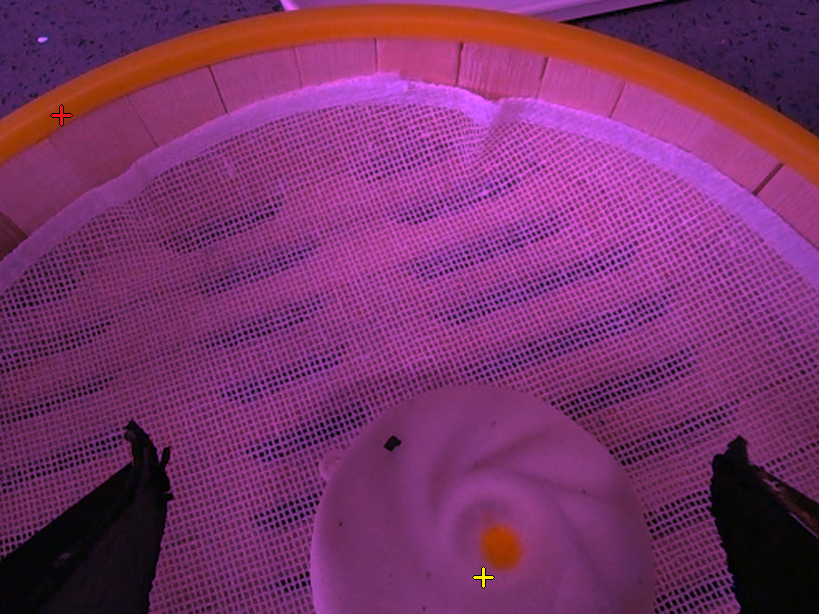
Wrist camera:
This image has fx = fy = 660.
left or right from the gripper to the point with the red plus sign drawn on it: left
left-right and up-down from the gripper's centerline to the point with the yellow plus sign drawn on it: right 0.6 cm, down 0.4 cm
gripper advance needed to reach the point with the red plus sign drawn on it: 4.9 cm
